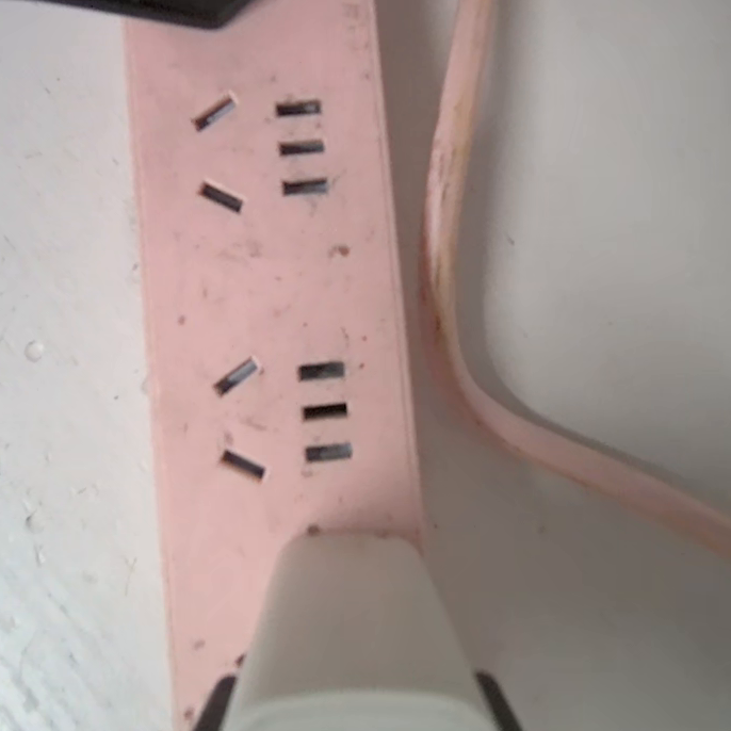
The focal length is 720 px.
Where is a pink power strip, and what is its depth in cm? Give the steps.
Location: (276, 339)
Opposite edges: (139, 236), (392, 214)
Size in the image = √((392 - 139)² + (236 - 214)²) = 254 px
Actual size ≈ 3.9 cm
Distance = focal length · actual size / size in the image = 720 · 3.9 / 254 = 11.1 cm
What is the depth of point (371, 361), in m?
0.11
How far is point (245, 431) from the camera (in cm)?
10.8
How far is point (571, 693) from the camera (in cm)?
12.8
